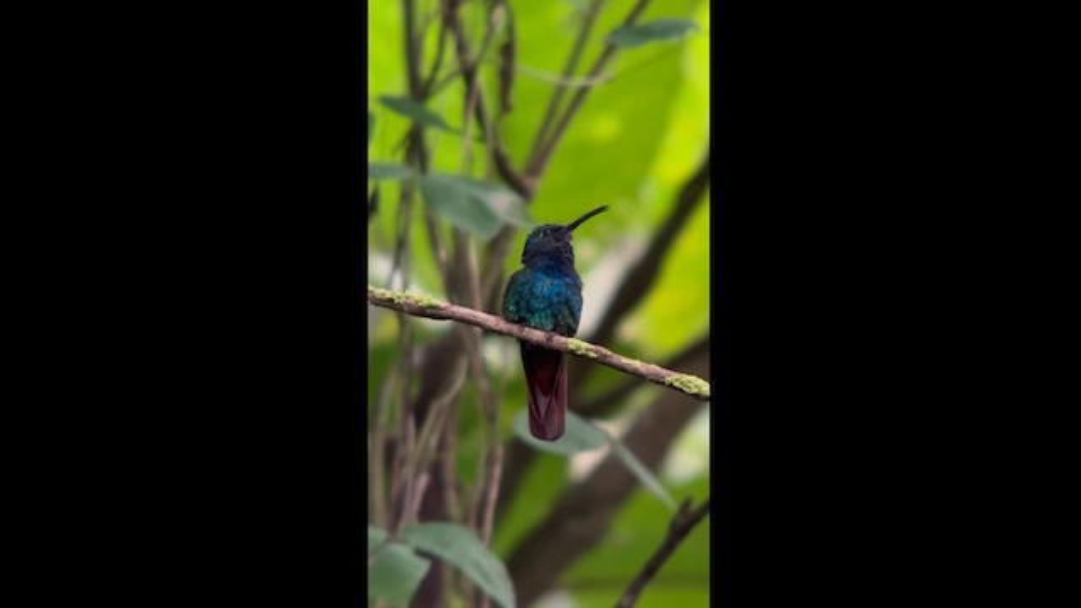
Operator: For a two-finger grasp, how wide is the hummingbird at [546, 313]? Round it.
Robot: about 0.03 m
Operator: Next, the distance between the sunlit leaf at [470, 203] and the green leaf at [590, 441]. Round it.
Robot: about 0.11 m
